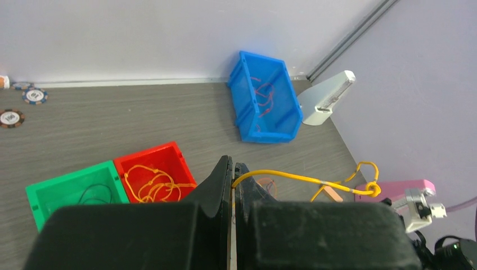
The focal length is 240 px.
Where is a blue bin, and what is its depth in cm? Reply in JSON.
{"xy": [269, 113], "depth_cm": 74.5}
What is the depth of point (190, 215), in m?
0.035
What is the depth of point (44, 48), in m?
0.453
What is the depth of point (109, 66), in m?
0.553
